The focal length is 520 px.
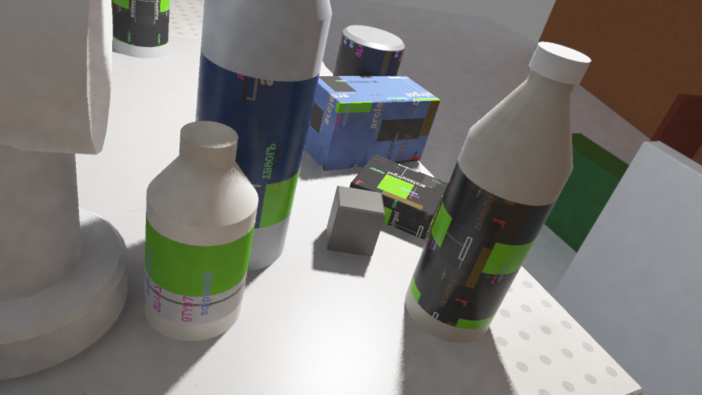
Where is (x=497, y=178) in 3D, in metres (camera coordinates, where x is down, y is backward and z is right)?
(-0.011, -0.302, 0.086)

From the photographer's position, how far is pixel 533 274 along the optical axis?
6.490ft

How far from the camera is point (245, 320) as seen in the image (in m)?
0.343

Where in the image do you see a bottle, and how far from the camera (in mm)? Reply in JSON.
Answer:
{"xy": [198, 236], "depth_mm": 275}

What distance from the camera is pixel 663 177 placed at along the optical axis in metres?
1.424

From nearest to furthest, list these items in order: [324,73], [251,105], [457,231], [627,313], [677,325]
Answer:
[251,105] → [457,231] → [324,73] → [677,325] → [627,313]

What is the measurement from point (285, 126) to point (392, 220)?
0.586ft

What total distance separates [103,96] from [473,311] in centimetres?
26.2

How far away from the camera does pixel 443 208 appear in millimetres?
342

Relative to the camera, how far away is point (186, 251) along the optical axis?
28.0 centimetres

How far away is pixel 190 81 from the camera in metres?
0.636

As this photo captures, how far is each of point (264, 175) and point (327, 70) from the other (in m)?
0.479

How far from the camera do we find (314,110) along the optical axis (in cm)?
53.0

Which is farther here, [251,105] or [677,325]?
[677,325]

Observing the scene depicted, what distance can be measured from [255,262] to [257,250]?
12 mm

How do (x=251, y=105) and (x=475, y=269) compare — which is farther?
(x=475, y=269)

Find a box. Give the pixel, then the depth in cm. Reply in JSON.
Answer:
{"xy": [369, 121], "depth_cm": 52.1}

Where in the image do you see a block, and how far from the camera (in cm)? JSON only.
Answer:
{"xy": [355, 221], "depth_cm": 40.7}

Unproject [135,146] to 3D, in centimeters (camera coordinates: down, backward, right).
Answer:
(-4.8, -48.7, -20.3)

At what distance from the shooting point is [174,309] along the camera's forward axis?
304 mm
